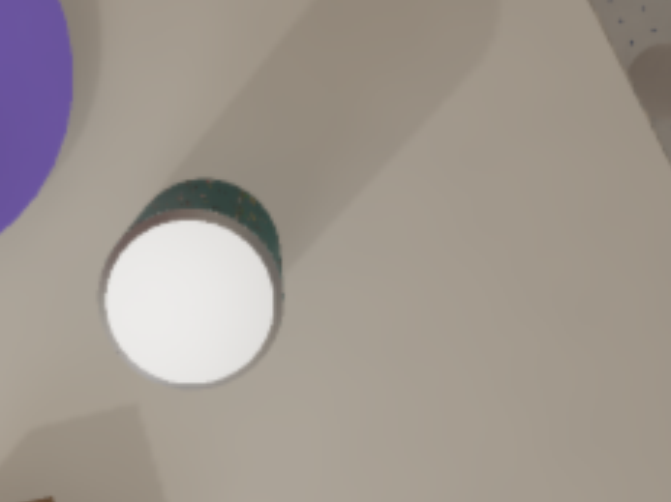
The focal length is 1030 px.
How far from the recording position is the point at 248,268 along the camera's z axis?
400 mm

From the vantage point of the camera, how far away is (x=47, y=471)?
0.525 metres

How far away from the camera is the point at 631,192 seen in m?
0.518

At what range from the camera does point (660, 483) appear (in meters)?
0.547

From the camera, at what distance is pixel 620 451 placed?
1.780ft

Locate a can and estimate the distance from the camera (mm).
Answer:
(196, 285), 400 mm

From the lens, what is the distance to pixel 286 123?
19.70 inches
